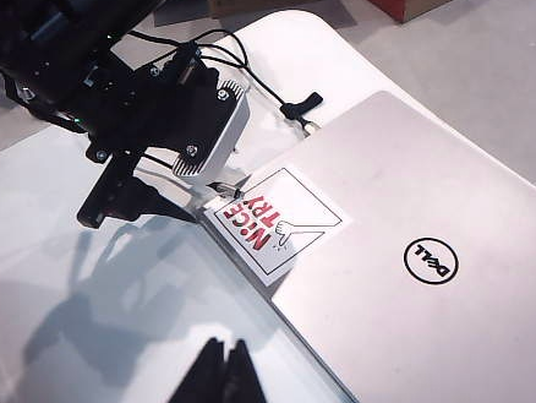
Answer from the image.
camera to the laptop at <468, 310> distance pls
Use millimetres. Roughly is fine.
398
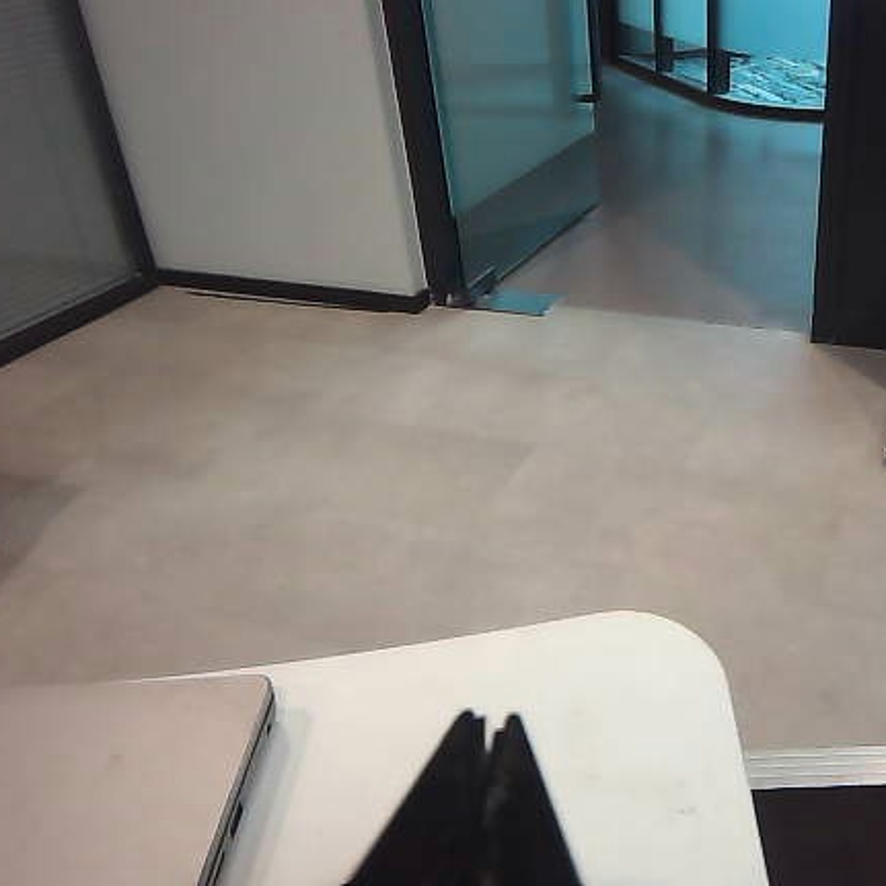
camera to the laptop at <105, 784> distance pls
Use millimetres. Roughly is fine.
362
